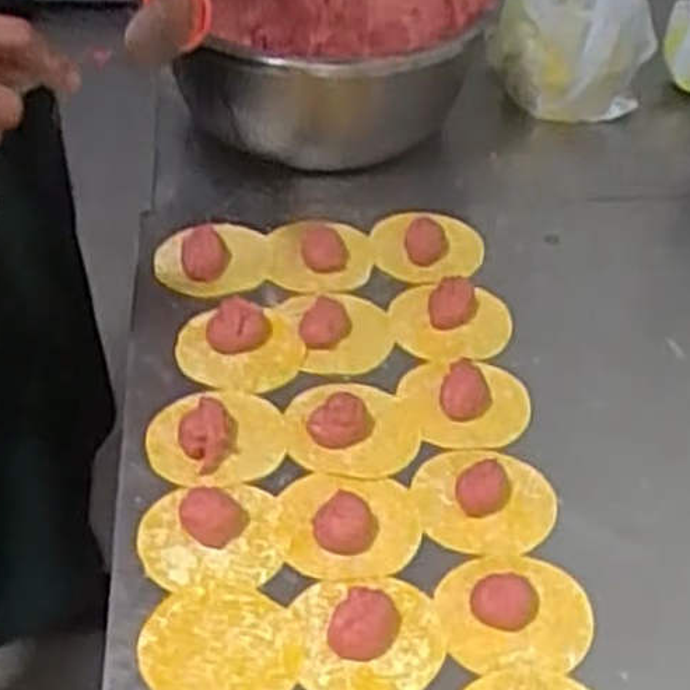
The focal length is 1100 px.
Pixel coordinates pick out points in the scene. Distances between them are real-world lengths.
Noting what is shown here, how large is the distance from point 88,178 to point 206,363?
0.282m

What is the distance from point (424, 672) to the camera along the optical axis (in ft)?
1.868

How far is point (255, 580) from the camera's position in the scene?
2.008 ft

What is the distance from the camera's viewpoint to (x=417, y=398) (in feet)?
2.345

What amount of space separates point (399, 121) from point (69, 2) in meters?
0.283

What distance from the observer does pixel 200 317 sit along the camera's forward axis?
2.495 feet

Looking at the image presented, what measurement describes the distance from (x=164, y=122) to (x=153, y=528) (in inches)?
15.49

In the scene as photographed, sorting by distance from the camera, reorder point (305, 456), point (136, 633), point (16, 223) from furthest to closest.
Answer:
point (16, 223) → point (305, 456) → point (136, 633)

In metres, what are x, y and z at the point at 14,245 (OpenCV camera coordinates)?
(-0.232, -0.069, 0.779)

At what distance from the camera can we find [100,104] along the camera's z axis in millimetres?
885

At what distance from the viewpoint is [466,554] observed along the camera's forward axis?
2.059ft

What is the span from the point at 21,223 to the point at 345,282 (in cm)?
23.1

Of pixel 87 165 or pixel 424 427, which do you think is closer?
pixel 424 427

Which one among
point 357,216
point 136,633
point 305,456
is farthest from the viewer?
point 357,216

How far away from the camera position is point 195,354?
2.471 feet

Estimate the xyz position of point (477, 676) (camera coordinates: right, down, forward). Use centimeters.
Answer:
(7.0, 17.4, 56.9)

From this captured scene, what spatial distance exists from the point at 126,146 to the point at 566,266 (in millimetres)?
370

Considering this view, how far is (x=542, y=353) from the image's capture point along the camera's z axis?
2.557 ft

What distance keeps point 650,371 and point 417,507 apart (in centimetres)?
21.9

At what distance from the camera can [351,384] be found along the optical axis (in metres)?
0.719

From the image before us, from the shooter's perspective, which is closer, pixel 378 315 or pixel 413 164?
pixel 378 315

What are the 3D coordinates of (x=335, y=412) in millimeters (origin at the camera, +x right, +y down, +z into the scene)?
(-6, 42, 679)

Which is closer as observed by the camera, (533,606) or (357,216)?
(533,606)
